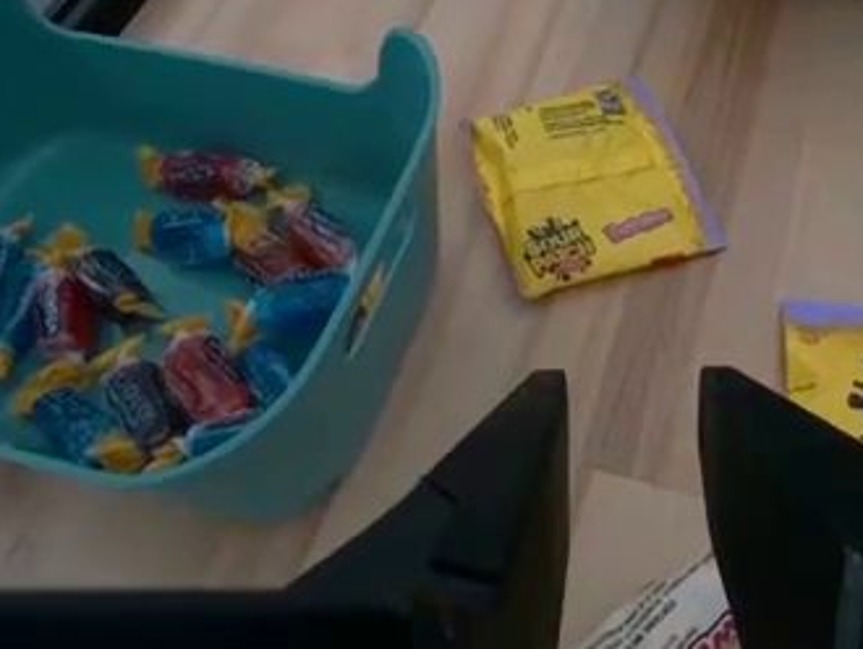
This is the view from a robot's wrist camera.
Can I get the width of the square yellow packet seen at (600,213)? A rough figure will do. My estimate is 74 mm.
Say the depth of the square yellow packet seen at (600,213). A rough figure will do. Roughly 288 mm from the viewpoint.
